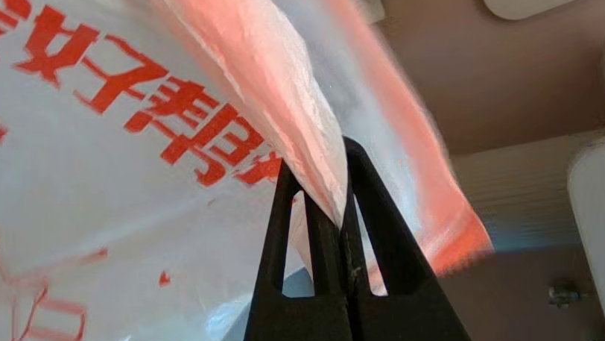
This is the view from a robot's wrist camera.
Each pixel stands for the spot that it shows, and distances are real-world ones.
So how far is the point at (500, 148) from the point at (446, 86)? Tell me briefly.

Looks like 145 millimeters.

Determine whether the point at (457, 86) is located at a distance greater than 2000 millimeters from the camera. (yes/no)

No.

How far is the point at (446, 86) from where the picture was taken? Tell me briefly.

It's roughly 908 millimeters from the lens.

Judging from the image, how far is the point at (421, 19) from the point at (457, 86)? Tell me briefly.

Looks like 137 millimeters.

distance the point at (549, 24) and the point at (590, 108)
Tell me briefly.

Straight line: 151 millimeters.

The point at (602, 48) vs the point at (421, 19), which is nearer the lens? Tell me briefly.

The point at (602, 48) sits closer.

what depth is the point at (590, 108) at
Tell me briefly.

812 millimeters, roughly.

Judge whether the point at (500, 148) lies more than 620 millimeters away from the camera. (yes/no)

Yes.

